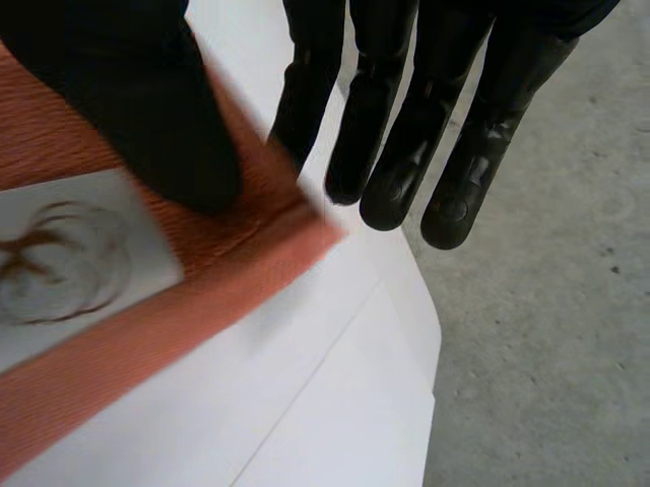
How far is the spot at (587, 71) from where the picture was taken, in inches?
16.6 inches.
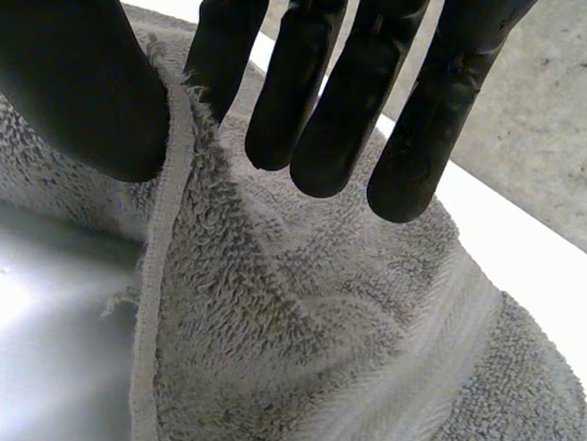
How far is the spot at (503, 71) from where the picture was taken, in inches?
23.8 inches.
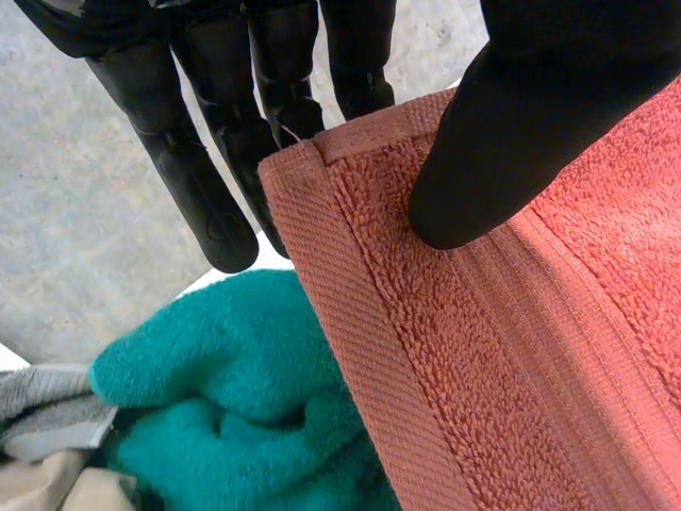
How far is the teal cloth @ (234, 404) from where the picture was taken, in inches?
9.1 inches.
